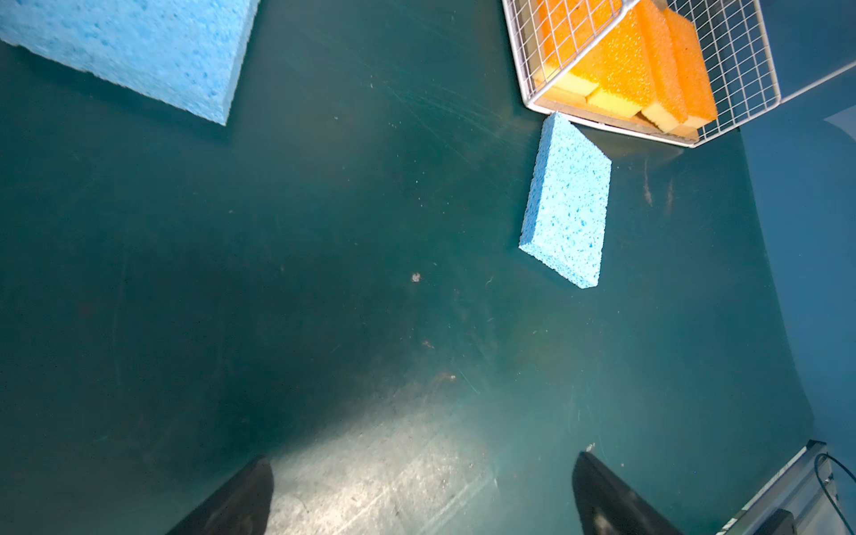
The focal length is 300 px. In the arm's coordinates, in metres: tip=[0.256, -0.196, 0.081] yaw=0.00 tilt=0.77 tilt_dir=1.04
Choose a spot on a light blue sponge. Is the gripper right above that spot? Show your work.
Light blue sponge: at (569, 192)
Where the gripper would land: (358, 420)
Gap right in the image ≈ 0.159 m
Gap up in the image ≈ 0.149 m
Image right, in the arm's axes = (cos(yaw), sin(yaw)) = (cos(0.00), sin(0.00)) = (1.000, 0.000)
Image up, in the arm's axes = (-sin(yaw), cos(yaw)) = (0.000, 1.000)
Move = gap right × image right + gap up × image up = 0.159 × (1.000, 0.000) + 0.149 × (0.000, 1.000) = (0.159, 0.149) m
Target = tip + move = (0.256, -0.196) + (0.159, 0.149) = (0.415, -0.047) m
Distance to move = √(0.159² + 0.149²) = 0.218 m
Lined up (within 0.02 m)? 0.218 ≥ 0.02, so no
